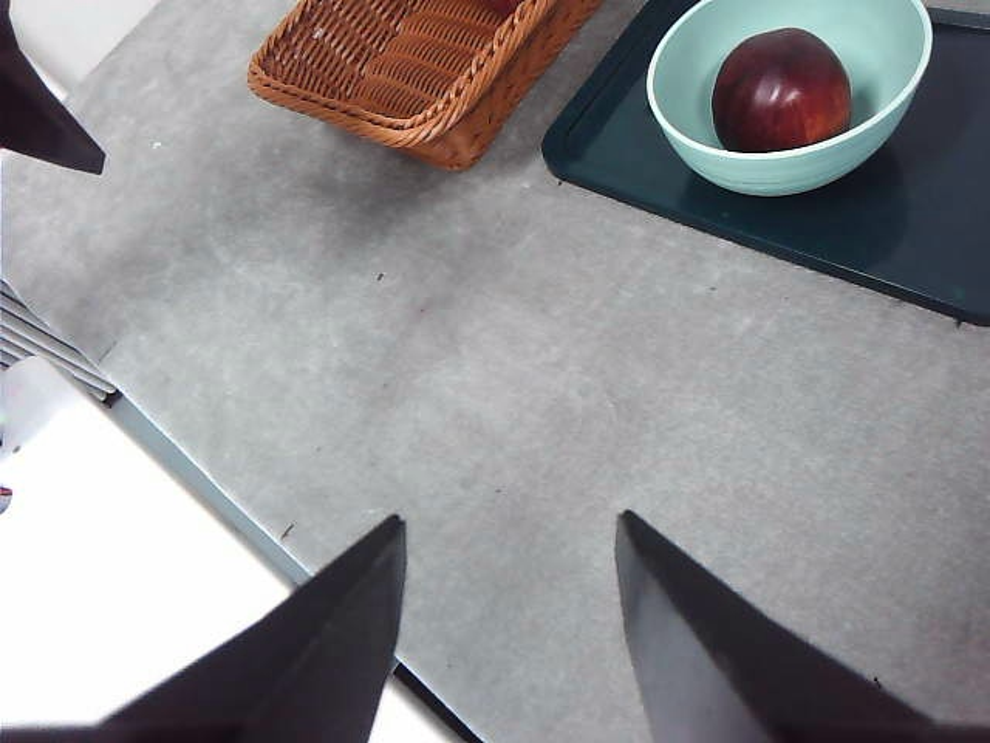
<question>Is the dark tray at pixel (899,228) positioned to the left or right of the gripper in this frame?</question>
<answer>Pretty sure it's right.</answer>
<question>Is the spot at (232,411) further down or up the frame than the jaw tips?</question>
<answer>In the frame, the spot at (232,411) appears further up.</answer>
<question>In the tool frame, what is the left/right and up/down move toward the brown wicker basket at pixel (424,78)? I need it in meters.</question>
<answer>It's 0.057 m to the left and 0.085 m up in the gripper's frame.</answer>
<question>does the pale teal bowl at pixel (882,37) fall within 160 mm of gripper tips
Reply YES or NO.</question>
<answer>NO.</answer>
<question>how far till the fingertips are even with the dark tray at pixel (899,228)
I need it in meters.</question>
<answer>0.215 m along the approach axis.</answer>
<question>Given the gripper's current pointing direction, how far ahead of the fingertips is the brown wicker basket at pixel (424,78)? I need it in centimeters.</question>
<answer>Still 42.1 cm.</answer>
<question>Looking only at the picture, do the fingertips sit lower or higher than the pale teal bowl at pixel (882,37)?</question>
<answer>In the picture, the fingertips appear lower than the pale teal bowl at pixel (882,37).</answer>
